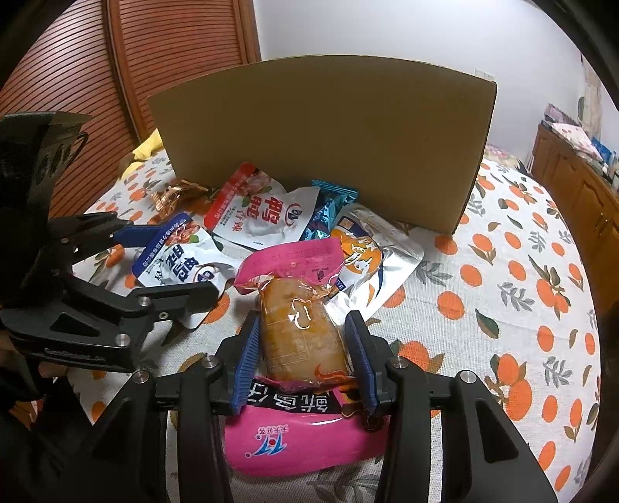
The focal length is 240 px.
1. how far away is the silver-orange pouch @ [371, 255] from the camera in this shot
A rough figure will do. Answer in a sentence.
Measured from the camera, the silver-orange pouch @ [371, 255] is 6 in away.
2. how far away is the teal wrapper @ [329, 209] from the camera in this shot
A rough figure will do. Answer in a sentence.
Measured from the camera, the teal wrapper @ [329, 209] is 7 in away.
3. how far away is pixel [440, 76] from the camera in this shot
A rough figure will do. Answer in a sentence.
Measured from the camera, pixel [440, 76] is 3 in away.
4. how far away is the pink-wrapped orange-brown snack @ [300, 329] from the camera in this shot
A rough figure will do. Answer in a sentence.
Measured from the camera, the pink-wrapped orange-brown snack @ [300, 329] is 4 in away.
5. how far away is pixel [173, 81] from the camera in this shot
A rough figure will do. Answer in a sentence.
Measured from the camera, pixel [173, 81] is 26 in away.
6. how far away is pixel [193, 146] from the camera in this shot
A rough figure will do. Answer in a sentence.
Measured from the camera, pixel [193, 146] is 8 in away.
